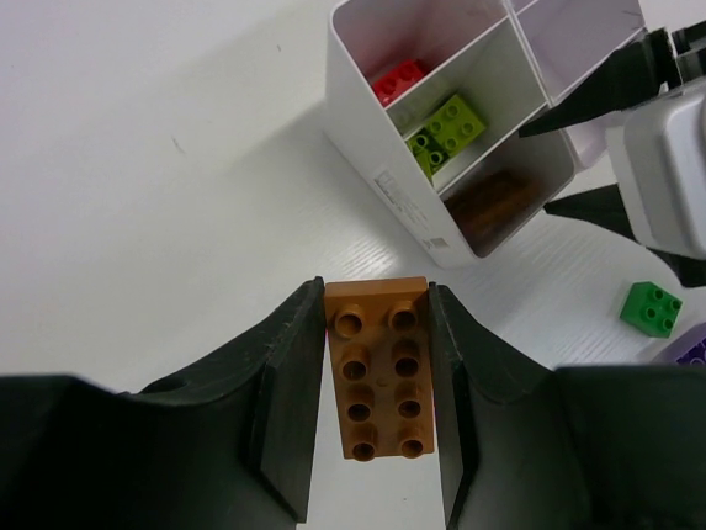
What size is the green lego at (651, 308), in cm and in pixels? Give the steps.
Actual span ≈ 3.4 cm
Opposite edges: (641, 330), (661, 289)
Span in pixels = √((661 − 641)² + (330 − 289)²) = 46 px
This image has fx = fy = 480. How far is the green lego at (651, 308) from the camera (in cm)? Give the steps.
Depth = focal length × actual span ÷ span in pixels = 480 × 3.4 ÷ 46 = 35.5 cm
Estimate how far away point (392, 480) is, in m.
0.319
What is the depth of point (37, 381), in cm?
3.4
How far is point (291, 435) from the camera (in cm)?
9.6
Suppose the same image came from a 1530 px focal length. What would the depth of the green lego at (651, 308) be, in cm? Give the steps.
Depth = focal length × actual span ÷ span in pixels = 1530 × 3.4 ÷ 46 = 113.1 cm
